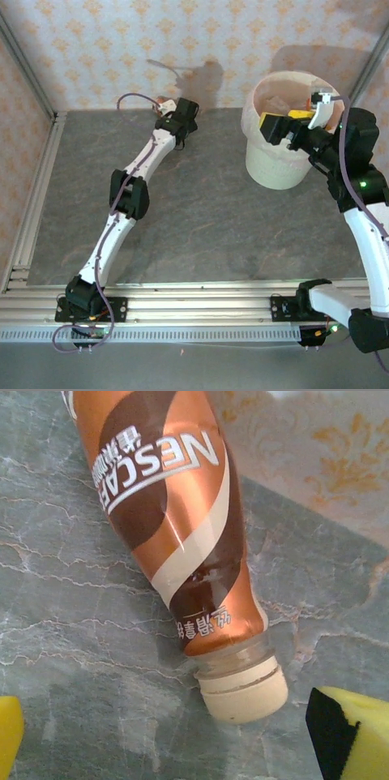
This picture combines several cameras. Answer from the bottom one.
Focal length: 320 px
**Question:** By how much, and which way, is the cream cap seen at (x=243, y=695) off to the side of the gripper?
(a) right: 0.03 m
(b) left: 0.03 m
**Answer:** a

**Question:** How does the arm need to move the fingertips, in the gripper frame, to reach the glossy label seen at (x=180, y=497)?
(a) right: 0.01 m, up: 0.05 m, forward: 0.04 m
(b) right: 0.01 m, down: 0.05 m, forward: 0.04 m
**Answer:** a

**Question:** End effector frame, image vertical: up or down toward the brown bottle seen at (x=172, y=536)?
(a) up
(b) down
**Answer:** a

